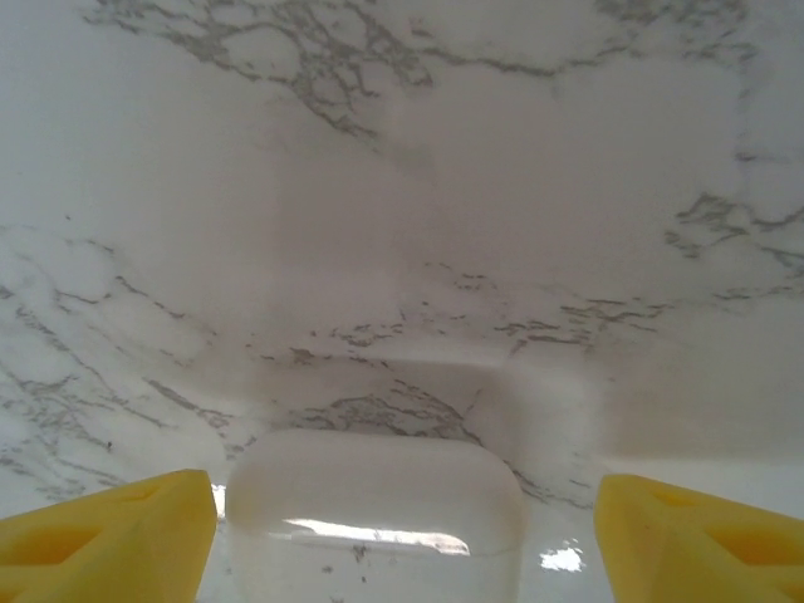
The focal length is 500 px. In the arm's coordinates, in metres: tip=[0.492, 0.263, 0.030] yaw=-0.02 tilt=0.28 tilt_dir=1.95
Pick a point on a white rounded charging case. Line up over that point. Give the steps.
White rounded charging case: at (378, 510)
Spot straight below the gripper: (404, 493)
Error right in the image: about -0.005 m
Error up in the image: about -0.002 m
Image right, in the arm's axes = (cos(yaw), sin(yaw)) = (cos(-0.02), sin(-0.02)) = (1.000, -0.020)
Image up, in the arm's axes = (-sin(yaw), cos(yaw)) = (0.020, 1.000)
Move = error right * image right + error up * image up = -0.005 * (1.000, -0.020) + (-0.002) * (0.020, 1.000) = (-0.005, -0.002) m
Goal = tip + move = (0.492, 0.263) + (-0.005, -0.002) = (0.487, 0.261) m
Distance to move = sqrt((-0.005)^2 + (-0.002)^2) = 0.005 m
Lined up before the move (within 0.02 m)? 0.005 < 0.02, so yes
